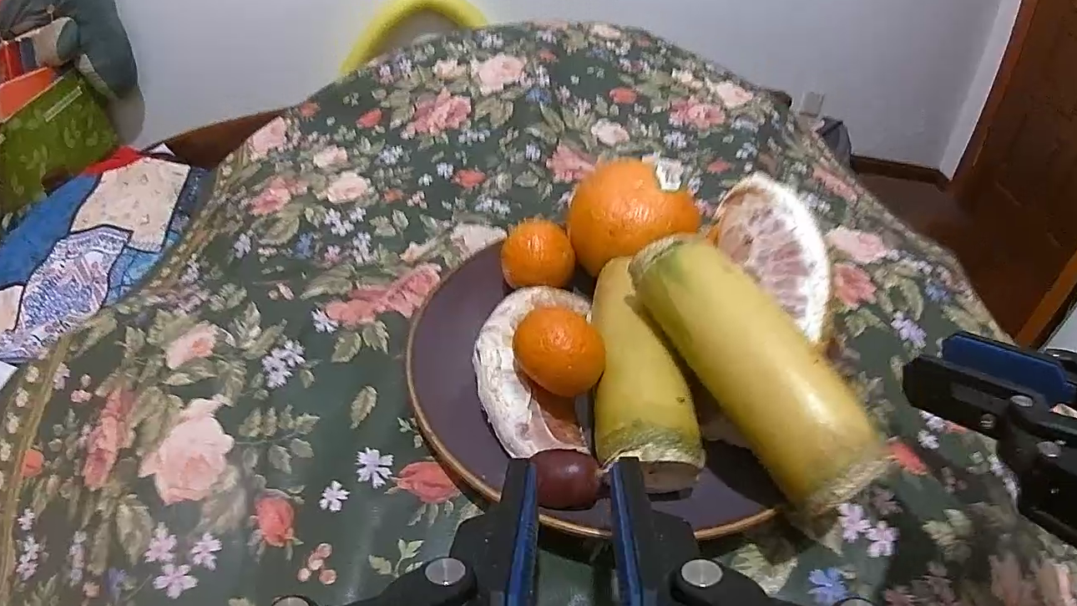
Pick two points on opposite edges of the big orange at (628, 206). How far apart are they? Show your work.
Real size ≈ 5.2 cm
Edge pixels: (569, 233), (668, 189)
Apparent size = sqrt((668 - 569)^2 + (233 - 189)^2) = 108 px
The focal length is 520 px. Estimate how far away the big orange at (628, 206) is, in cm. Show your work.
Distance = focal length * real size / apparent size = 520 * 5.2 / 108 = 25.0 cm
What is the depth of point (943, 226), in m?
1.642
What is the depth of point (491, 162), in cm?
38.7
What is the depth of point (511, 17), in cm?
114.9
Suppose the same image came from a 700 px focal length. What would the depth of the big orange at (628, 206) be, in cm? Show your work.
Distance = focal length * real size / apparent size = 700 * 5.2 / 108 = 33.7 cm
